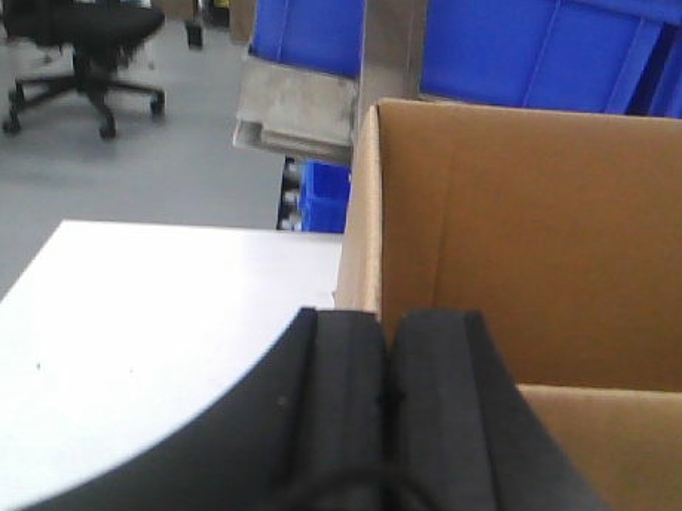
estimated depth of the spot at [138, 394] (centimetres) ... 61.5
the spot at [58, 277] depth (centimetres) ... 75.7
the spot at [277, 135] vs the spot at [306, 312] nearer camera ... spot at [306, 312]
